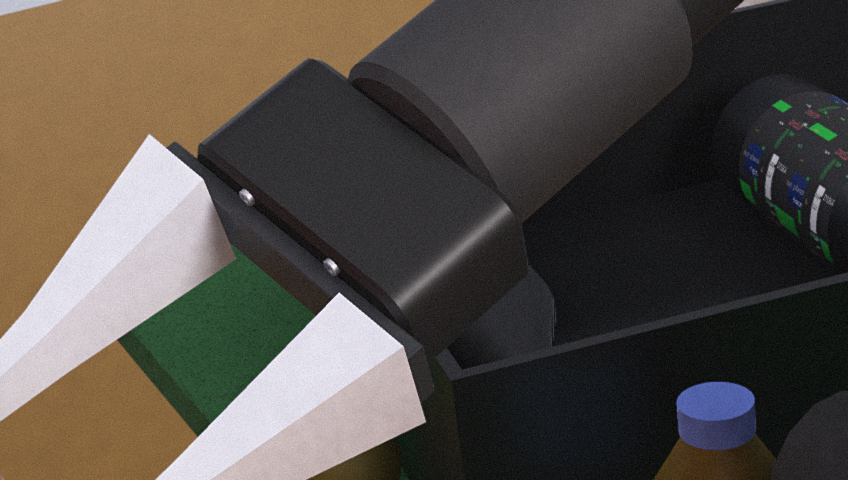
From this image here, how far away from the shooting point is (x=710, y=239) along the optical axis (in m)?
1.112

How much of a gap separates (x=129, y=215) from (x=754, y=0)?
12.127 ft

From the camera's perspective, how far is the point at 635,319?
102.4 cm

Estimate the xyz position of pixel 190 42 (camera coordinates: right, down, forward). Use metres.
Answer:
(-0.625, -0.528, 4.625)

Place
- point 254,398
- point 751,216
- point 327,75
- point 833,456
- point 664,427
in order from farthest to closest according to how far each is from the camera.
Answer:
1. point 751,216
2. point 664,427
3. point 833,456
4. point 327,75
5. point 254,398

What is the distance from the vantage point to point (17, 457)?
8.798 ft

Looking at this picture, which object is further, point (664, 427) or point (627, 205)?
point (627, 205)

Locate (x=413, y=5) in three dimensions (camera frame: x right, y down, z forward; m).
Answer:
(-0.028, -0.635, 4.679)

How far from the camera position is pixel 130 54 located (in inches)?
180.84

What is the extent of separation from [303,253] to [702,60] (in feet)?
2.494

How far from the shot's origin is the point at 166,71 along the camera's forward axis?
4415 mm

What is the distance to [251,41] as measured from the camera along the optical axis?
14.969 feet

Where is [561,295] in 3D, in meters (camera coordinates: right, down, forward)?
(0.085, 0.034, 1.066)

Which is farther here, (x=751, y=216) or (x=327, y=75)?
(x=751, y=216)

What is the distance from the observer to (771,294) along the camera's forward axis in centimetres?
77.6

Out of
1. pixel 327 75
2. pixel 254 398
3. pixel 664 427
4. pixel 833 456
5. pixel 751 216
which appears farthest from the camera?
pixel 751 216

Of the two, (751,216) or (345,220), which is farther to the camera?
(751,216)

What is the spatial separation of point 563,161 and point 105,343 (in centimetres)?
13.2

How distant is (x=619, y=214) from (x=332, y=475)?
0.394m

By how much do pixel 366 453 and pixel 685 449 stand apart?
0.701 ft

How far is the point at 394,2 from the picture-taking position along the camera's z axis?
4729mm

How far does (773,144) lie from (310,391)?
2.269 feet

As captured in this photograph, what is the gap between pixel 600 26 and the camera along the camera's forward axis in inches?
18.04
